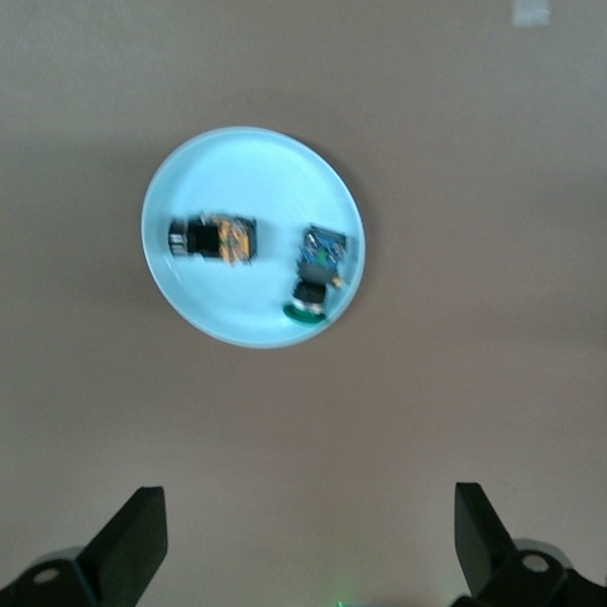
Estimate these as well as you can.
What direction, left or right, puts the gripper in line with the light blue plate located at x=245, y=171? left
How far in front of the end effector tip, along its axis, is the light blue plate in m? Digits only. 0.245
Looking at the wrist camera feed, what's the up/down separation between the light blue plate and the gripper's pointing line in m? up 0.153
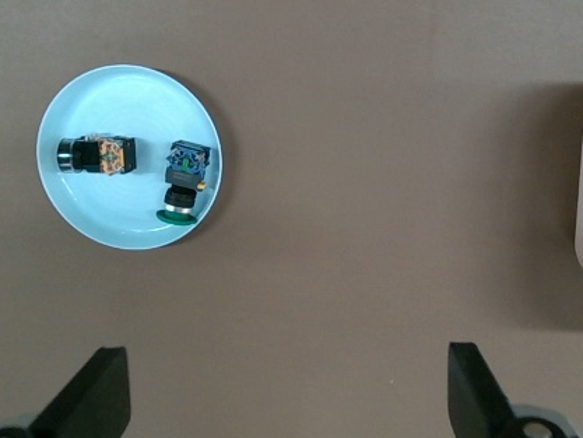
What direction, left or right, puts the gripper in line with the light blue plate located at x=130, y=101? left
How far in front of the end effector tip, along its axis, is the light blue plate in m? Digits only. 0.378
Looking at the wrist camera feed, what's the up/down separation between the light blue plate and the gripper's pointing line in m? up 0.078
